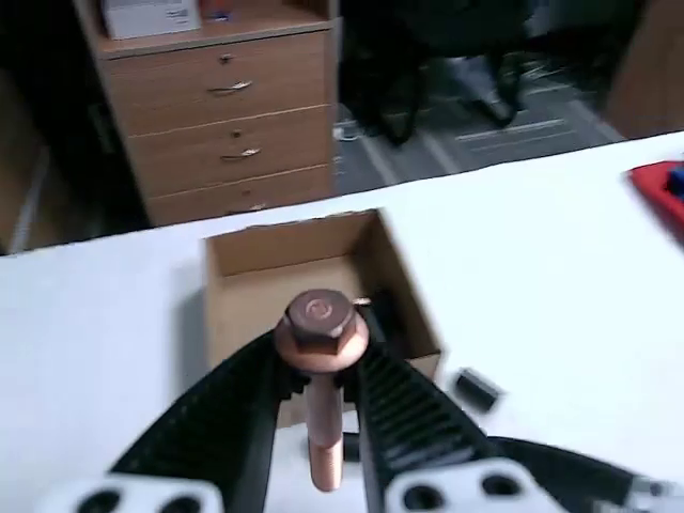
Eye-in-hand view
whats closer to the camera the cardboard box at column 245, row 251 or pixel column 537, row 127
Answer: The cardboard box at column 245, row 251
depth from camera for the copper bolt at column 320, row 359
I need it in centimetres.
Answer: 11.6 centimeters
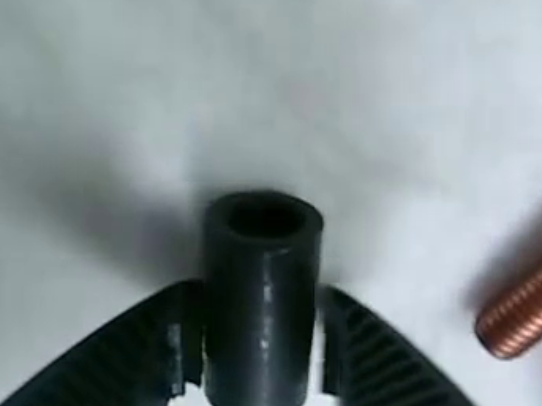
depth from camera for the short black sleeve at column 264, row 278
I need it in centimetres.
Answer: 11.1 centimeters
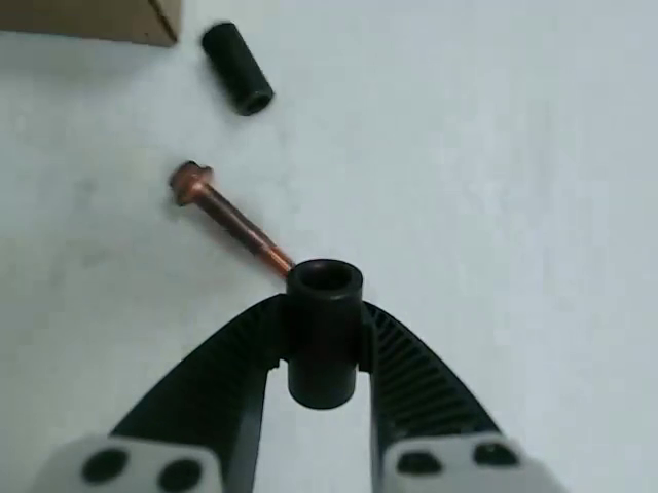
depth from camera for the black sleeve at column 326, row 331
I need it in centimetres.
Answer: 12.1 centimeters
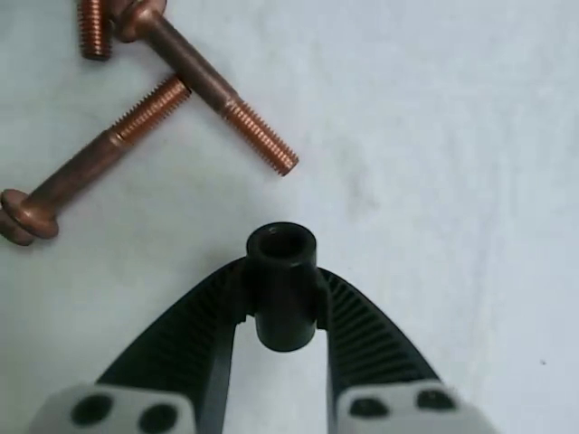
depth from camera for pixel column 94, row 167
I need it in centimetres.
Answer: 13.5 centimeters
